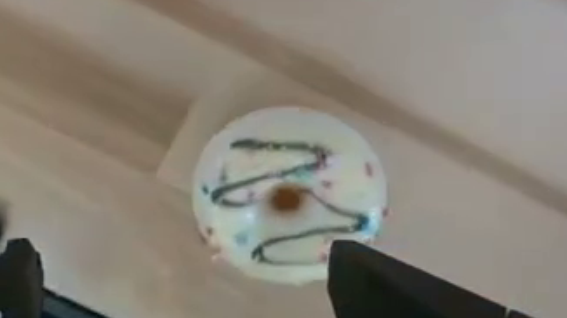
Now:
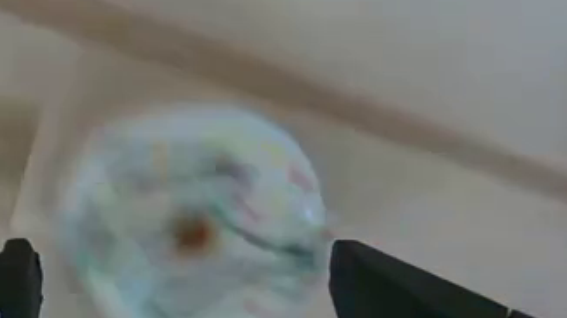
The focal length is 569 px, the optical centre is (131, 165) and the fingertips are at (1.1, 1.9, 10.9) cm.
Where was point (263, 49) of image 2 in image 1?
[360, 73]
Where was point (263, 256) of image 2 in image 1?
[338, 221]
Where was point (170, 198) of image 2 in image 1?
[276, 172]
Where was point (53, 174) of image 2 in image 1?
[195, 145]
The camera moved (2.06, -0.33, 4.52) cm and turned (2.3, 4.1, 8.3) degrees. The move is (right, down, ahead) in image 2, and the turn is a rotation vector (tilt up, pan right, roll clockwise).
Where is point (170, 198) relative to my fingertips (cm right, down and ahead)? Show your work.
Match in image 1: (276, 172)
Lens distortion: small
Corrected for the turn = (276, 172) rotated by (-2.3, -4.1, -8.3) degrees = (235, 177)
Disparity in x = 235 − 170 = 65 px
Pixels from centre = 235 − 131 = 104 px
Depth = (focal length × move right − pixels from centre × move ahead) ÷ disparity = (569 × 2.06 − 104 × 4.52) ÷ 65 = (1172.14 − 470.08) ÷ 65 = 702.06 ÷ 65 = 10.8 cm
Right of the camera = (x − centre x) × depth ÷ focal length = (170 − 131) × 10.8 ÷ 569 = 0.7 cm
Down from the camera = (y − centre y) × depth ÷ focal length = (198 − 165) × 10.8 ÷ 569 = 0.6 cm
Offset = (right, down, depth) − fingertips = (0.7, 0.6, 10.8) − (1.1, 1.9, 10.9) = (-0.4, -1.3, -0.1) cm
Between the fingers? maybe
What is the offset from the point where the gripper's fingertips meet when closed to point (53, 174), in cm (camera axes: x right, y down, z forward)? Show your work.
Match in image 1: (195, 145)
Lens distortion: small
Corrected for the turn = (195, 145) rotated by (-2.3, -4.1, -8.3) degrees = (152, 162)
Disparity in x = 152 − 53 = 99 px
Pixels from centre = 152 − 131 = 21 px
Depth = (focal length × move right − pixels from centre × move ahead) ÷ disparity = (569 × 2.06 − 21 × 4.52) ÷ 99 = (1172.14 − 94.92) ÷ 99 = 1077.22 ÷ 99 = 10.9 cm
Right of the camera = (x − centre x) × depth ÷ focal length = (53 − 131) × 10.9 ÷ 569 = -1.5 cm
Down from the camera = (y − centre y) × depth ÷ focal length = (174 − 165) × 10.9 ÷ 569 = 0.2 cm
Offset = (right, down, depth) − fingertips = (-1.5, 0.2, 10.9) − (1.1, 1.9, 10.9) = (-2.6, -1.7, 0.0) cm
Between the fingers? maybe
